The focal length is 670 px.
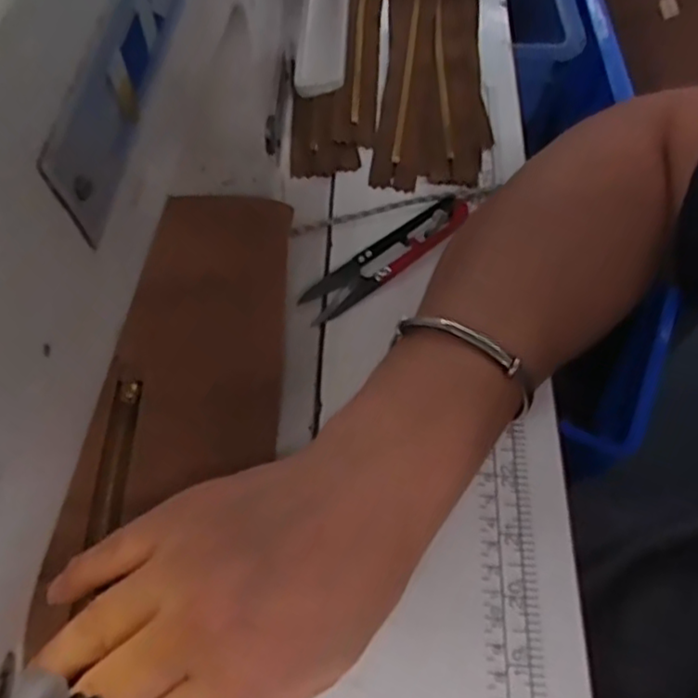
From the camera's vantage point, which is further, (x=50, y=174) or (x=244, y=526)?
(x=244, y=526)

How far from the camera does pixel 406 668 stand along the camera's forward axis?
10.32 inches

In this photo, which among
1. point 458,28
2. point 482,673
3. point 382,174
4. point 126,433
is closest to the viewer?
point 482,673

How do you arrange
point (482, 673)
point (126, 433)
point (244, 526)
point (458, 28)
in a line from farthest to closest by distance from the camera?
point (458, 28), point (126, 433), point (482, 673), point (244, 526)

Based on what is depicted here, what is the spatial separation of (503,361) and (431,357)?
29 millimetres

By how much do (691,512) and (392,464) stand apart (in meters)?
0.313

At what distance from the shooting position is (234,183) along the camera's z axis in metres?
0.325

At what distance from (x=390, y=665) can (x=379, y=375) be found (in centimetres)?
11.3

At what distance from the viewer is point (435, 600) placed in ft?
0.902

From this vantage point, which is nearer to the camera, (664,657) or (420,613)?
(420,613)

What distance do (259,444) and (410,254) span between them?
128 mm

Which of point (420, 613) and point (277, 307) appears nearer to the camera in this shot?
point (420, 613)

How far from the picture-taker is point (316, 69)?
325 millimetres

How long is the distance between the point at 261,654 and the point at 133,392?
14.0 cm

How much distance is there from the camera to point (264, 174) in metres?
0.334

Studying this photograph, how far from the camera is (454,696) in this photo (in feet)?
0.842

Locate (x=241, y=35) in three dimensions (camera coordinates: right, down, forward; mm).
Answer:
(-42, -123, 263)

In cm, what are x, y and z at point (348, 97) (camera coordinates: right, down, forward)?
(0.0, -15.2, 40.7)

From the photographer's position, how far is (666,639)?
1.349 ft

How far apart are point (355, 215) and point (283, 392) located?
0.368 ft

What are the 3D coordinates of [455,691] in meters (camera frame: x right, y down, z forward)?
(0.041, 0.131, 0.257)

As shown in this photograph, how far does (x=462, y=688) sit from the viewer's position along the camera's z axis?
0.258 meters

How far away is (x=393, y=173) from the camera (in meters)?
0.384
